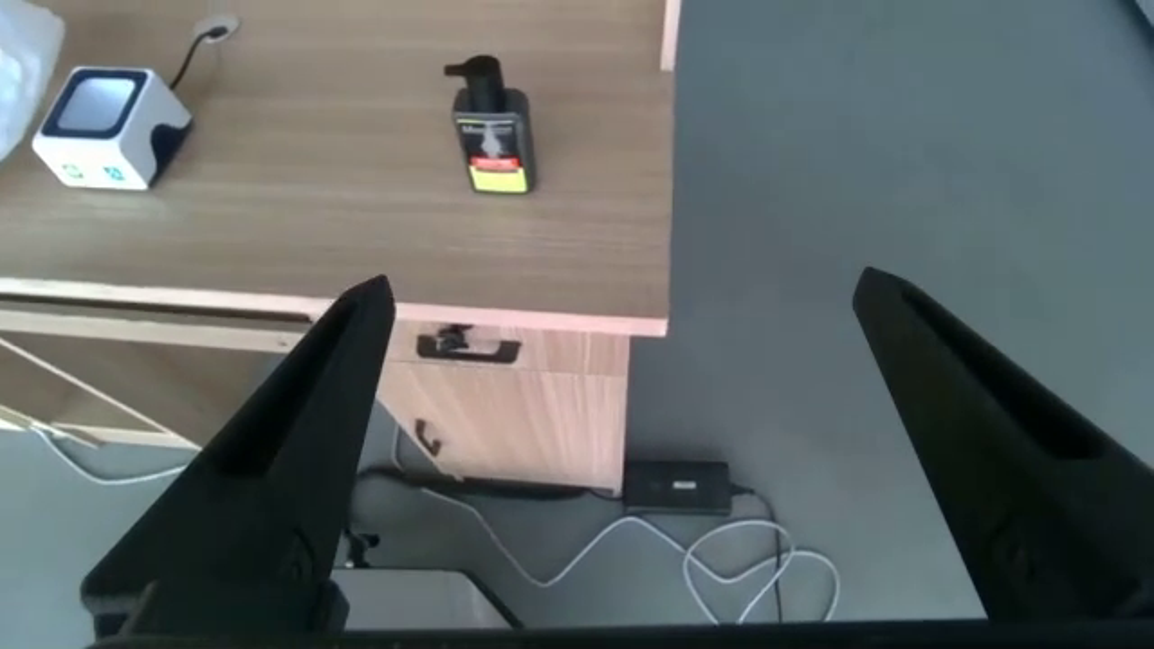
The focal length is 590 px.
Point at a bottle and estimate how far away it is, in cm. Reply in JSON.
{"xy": [491, 107], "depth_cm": 49.4}
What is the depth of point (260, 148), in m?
0.64
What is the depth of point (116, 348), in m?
0.94
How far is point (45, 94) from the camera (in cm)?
69.1
